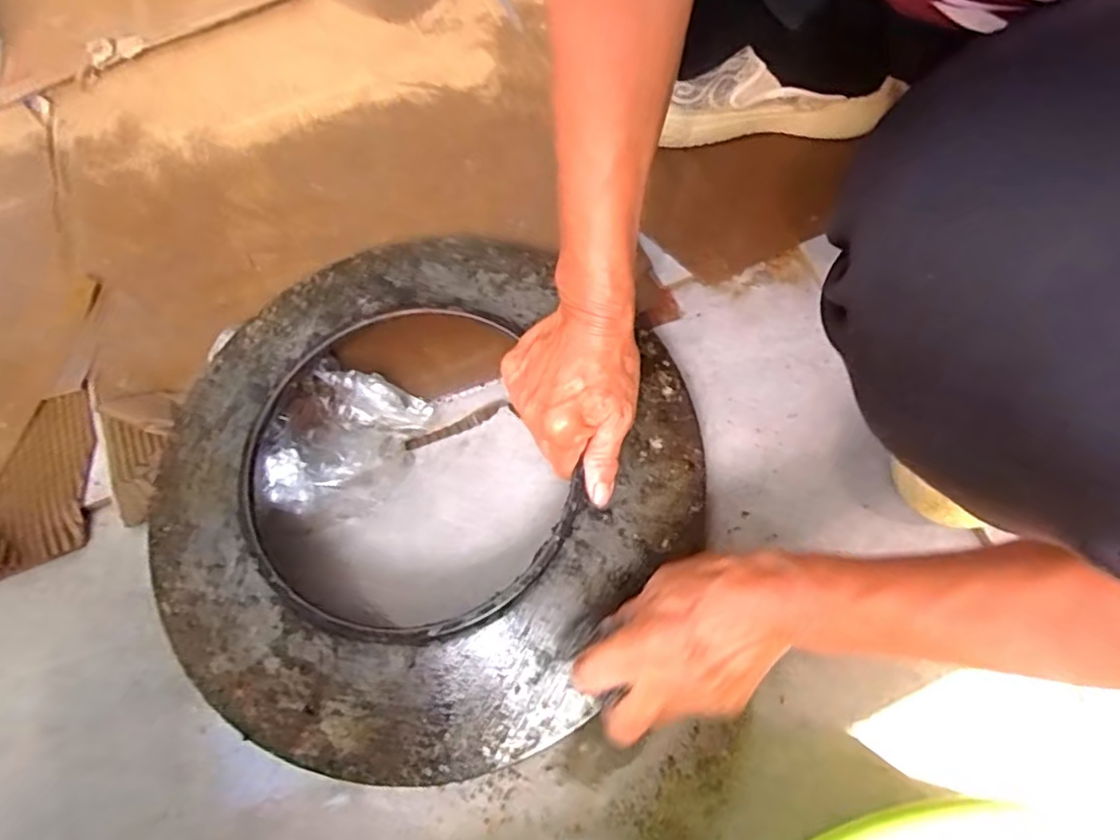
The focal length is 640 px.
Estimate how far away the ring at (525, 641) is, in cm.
42.7
